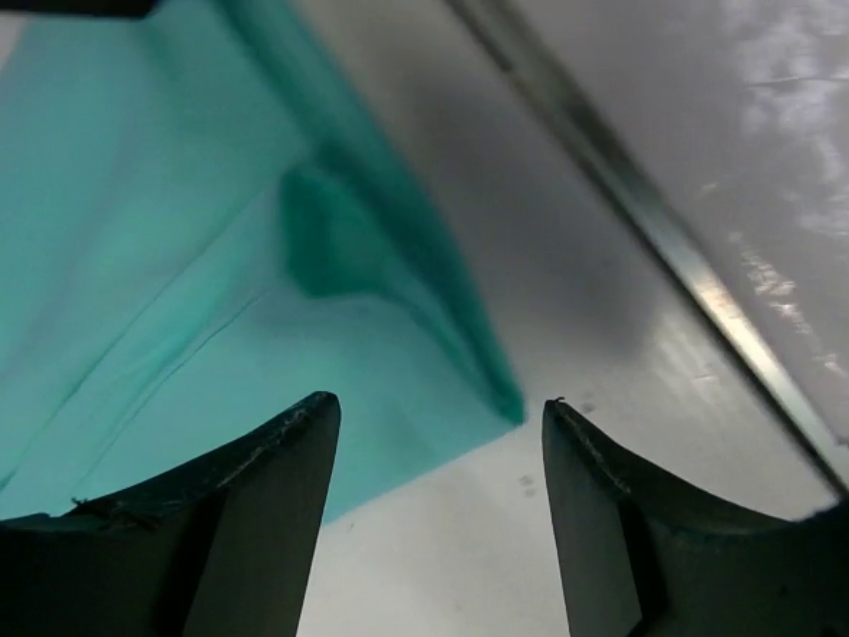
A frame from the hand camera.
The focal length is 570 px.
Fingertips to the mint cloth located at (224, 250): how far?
About 108 millimetres.

